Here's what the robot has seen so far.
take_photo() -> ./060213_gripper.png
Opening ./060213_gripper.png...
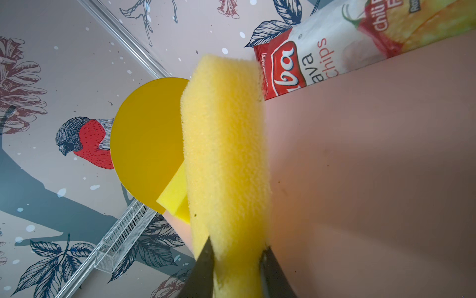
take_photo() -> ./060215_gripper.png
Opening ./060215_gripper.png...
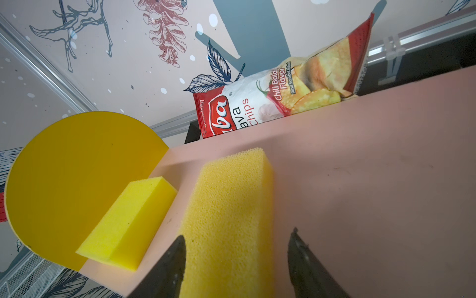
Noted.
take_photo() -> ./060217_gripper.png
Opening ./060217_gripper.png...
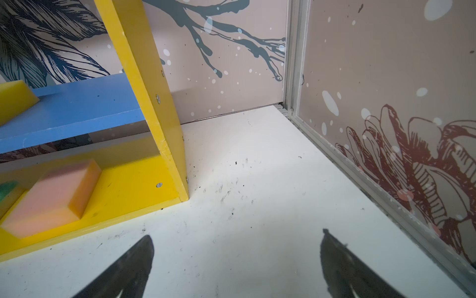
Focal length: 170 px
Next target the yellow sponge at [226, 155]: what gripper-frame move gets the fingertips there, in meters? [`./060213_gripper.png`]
Shift 0.004 meters to the left, 0.051 meters up and 0.003 meters forward.
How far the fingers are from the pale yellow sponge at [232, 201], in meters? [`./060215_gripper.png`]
Distance is 0.036 meters.
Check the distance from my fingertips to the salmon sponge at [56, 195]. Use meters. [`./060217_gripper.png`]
About 0.285 meters from the salmon sponge at [56, 195].
